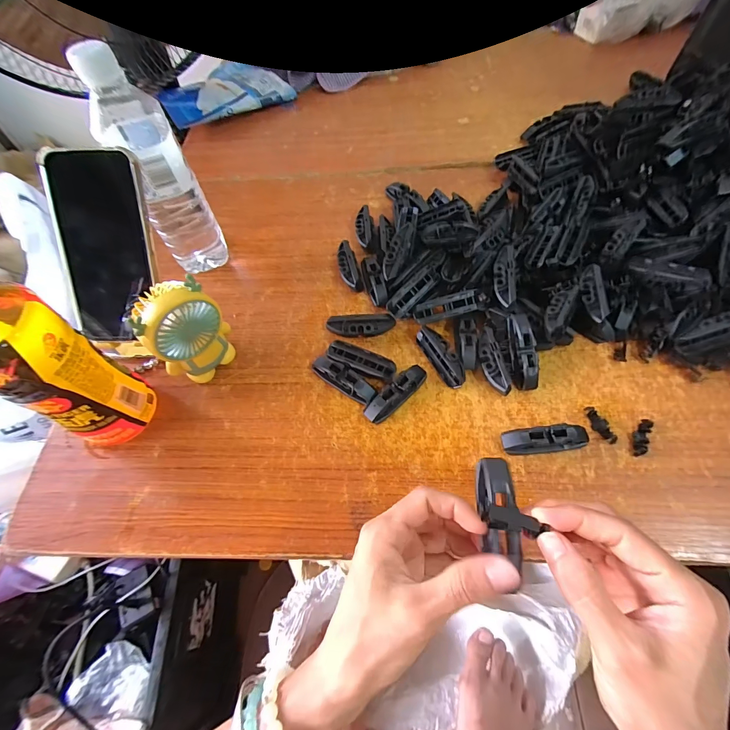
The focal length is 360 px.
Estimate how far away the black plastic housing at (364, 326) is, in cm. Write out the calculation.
Edge pixels: (325, 326), (396, 324)
True span ~ 7.5 cm
Apparent span = sqrt((396 - 325)**2 + (326 - 324)**2) = 71 px
Depth = focal length * true span / apparent span = 360 * 7.5 / 71 = 38.0 cm
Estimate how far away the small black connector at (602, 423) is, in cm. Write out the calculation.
Edge pixels: (584, 409), (616, 441)
True span ~ 4.1 cm
Apparent span = sqrt((616 - 584)**2 + (441 - 409)**2) = 45 px
Depth = focal length * true span / apparent span = 360 * 4.1 / 45 = 32.8 cm
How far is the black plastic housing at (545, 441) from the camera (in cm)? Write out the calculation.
Edge pixels: (502, 445), (588, 434)
True span ~ 7.6 cm
Apparent span = sqrt((588 - 502)**2 + (445 - 434)**2) = 87 px
Depth = focal length * true span / apparent span = 360 * 7.6 / 87 = 31.4 cm
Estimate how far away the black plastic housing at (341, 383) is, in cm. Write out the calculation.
Edge pixels: (314, 360), (374, 398)
True span ~ 6.9 cm
Apparent span = sqrt((374 - 314)**2 + (398 - 360)**2) = 71 px
Depth = focal length * true span / apparent span = 360 * 6.9 / 71 = 35.0 cm
